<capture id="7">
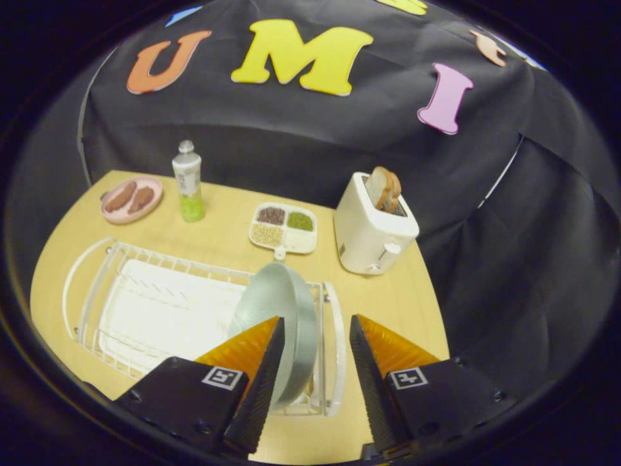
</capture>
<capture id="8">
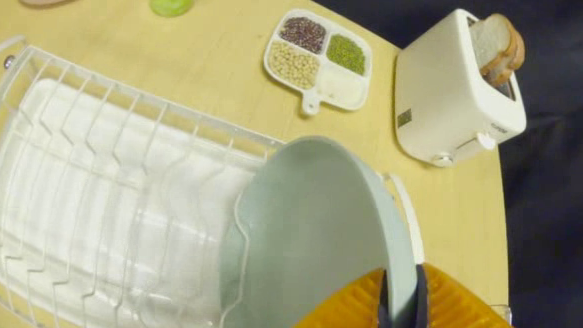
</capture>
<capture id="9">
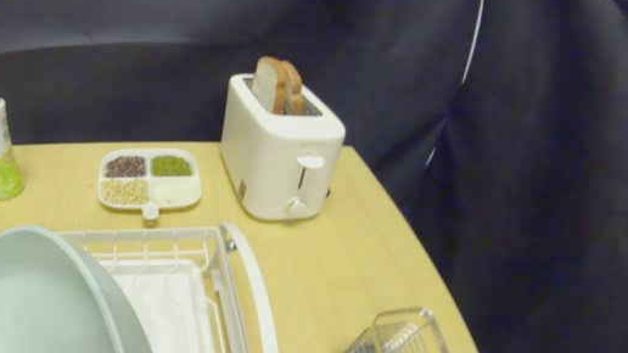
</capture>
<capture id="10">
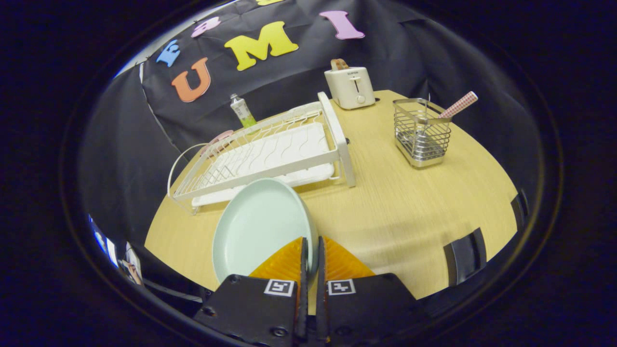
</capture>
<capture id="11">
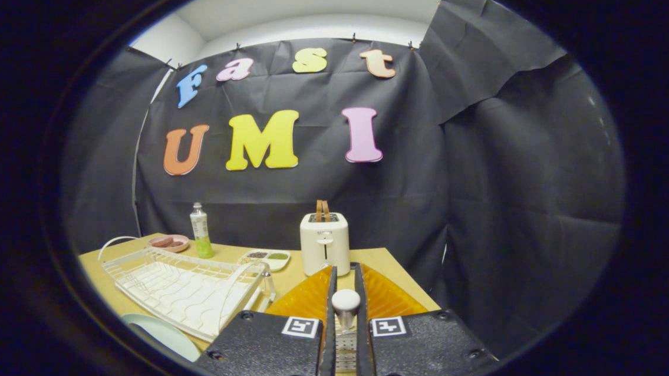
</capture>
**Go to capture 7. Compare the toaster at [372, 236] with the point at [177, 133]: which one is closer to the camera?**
toaster at [372, 236]

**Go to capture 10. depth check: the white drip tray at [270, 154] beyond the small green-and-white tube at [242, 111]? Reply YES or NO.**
NO

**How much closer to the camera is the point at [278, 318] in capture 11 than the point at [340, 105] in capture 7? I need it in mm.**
429

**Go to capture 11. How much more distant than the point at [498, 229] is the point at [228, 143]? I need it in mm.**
359

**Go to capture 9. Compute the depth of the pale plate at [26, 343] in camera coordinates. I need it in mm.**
149

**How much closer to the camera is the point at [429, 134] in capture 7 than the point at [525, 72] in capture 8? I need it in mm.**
88

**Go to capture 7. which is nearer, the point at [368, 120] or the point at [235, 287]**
point at [235, 287]

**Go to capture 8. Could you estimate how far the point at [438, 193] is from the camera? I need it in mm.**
477

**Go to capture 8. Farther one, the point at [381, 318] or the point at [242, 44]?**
point at [242, 44]

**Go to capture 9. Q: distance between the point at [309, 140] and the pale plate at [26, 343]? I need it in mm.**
420

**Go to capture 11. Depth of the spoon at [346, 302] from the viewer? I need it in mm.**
83

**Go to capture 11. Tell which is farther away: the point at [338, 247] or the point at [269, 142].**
point at [269, 142]

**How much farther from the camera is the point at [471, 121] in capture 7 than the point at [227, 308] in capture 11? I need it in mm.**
204

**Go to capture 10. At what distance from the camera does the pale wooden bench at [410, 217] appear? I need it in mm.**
168

